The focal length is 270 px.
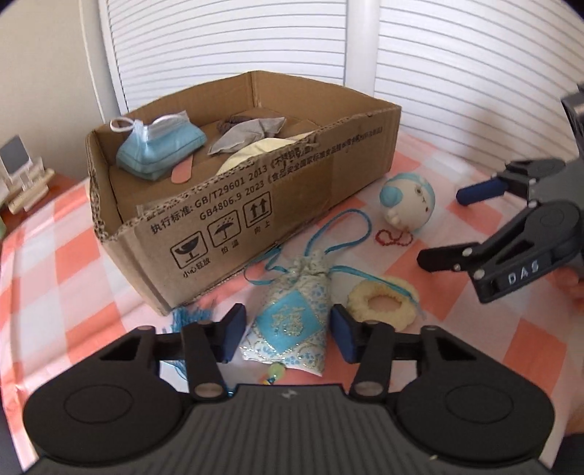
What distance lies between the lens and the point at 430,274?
7.22 inches

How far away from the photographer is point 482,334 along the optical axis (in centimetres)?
14.6

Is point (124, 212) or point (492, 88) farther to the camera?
point (492, 88)

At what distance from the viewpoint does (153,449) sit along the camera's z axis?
37 mm

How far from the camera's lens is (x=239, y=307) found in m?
0.137

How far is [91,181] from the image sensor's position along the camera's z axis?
15.2 cm

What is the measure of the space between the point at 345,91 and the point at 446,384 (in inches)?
10.83

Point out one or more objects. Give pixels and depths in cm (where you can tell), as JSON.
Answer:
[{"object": "grey cloth pouch", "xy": [245, 133], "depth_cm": 24.9}, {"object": "cardboard box", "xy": [256, 205], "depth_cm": 16.1}, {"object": "cream fuzzy ring", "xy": [381, 301]}, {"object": "blue-and-white sachet", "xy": [292, 322], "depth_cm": 14.0}, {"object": "blue tassel", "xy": [190, 314], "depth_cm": 16.6}]

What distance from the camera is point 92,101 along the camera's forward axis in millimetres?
616

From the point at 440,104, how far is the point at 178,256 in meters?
0.429

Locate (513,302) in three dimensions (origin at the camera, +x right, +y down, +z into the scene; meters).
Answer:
(0.178, 0.045, 0.158)

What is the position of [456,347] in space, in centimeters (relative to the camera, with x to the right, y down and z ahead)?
(5.6, 3.4, 7.5)

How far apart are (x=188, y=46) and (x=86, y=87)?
419mm

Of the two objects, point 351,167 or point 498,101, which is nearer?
point 351,167

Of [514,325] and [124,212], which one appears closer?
[514,325]

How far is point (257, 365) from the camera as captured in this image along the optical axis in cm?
14.6

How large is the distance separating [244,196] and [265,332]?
7.6 cm

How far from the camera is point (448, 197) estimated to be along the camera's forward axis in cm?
24.1
